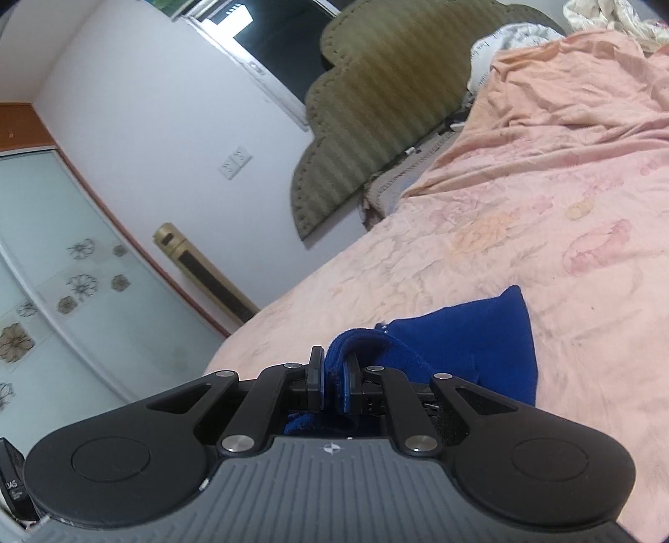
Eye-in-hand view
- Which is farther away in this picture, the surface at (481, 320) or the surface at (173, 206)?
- the surface at (173, 206)
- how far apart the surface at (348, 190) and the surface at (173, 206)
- 96.1 centimetres
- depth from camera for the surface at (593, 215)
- 22.0 centimetres
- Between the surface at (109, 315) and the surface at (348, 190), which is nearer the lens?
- the surface at (109, 315)
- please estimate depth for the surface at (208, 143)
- 141.0 centimetres
